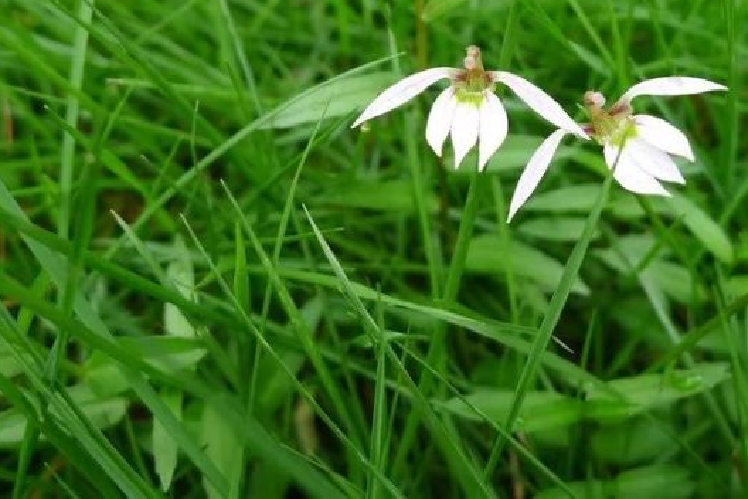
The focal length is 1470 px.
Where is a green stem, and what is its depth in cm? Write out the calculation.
Location: (547, 326)
Endpoints: (485, 479), (609, 173)
Apparent size = sqrt((609 - 485)^2 + (479 - 173)^2) = 330 px
True size: about 2.6 cm
Depth = focal length * true size / apparent size = 1470 * 2.6 / 330 = 11.6 cm
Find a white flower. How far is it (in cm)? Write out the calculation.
Location: (468, 108)
Endpoints: (371, 102), (570, 116)
Apparent size = sqrt((570 - 371)^2 + (116 - 102)^2) = 199 px
True size: about 1.6 cm
Depth = focal length * true size / apparent size = 1470 * 1.6 / 199 = 11.8 cm
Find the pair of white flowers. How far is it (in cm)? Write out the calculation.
Location: (605, 126)
Endpoints: (373, 101), (687, 143)
Apparent size = sqrt((687 - 373)^2 + (143 - 101)^2) = 317 px
True size: about 2.6 cm
Depth = focal length * true size / apparent size = 1470 * 2.6 / 317 = 12.1 cm
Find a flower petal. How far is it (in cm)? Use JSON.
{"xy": [670, 87], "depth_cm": 12.1}
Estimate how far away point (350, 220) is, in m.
0.152
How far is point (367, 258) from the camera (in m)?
0.152
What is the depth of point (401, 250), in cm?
15.1
